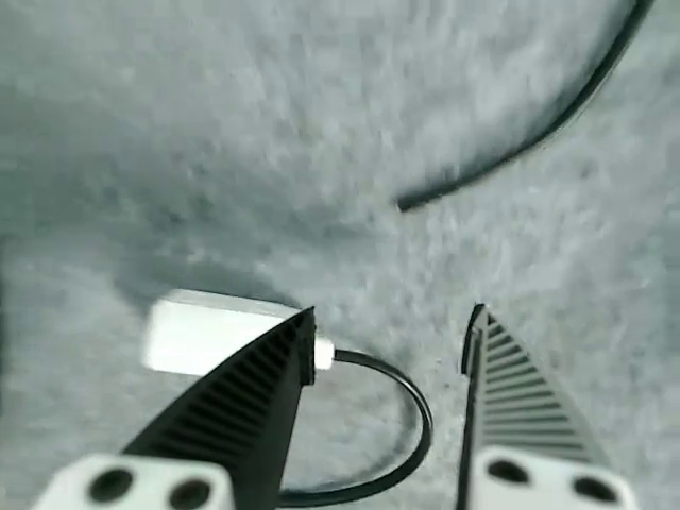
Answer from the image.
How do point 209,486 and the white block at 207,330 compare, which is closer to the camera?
point 209,486
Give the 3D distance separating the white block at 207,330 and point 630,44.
~150 millimetres
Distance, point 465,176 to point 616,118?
~46 millimetres
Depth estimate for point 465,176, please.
~150 millimetres
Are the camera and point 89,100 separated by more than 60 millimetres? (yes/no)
yes
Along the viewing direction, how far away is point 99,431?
~190 millimetres
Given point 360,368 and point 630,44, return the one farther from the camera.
point 360,368
